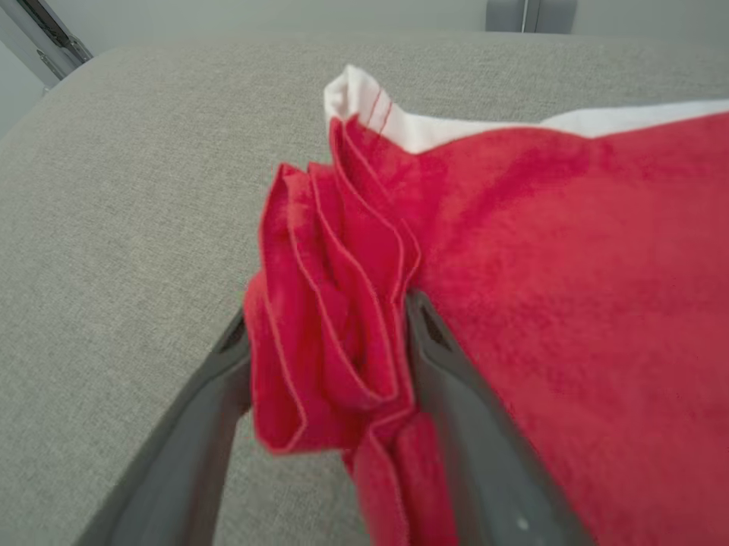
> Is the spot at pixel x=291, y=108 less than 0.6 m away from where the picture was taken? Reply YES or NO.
YES.
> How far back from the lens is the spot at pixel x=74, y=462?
0.168 m.
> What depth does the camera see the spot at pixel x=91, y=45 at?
0.817 m.
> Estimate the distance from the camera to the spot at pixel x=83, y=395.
0.185 m.
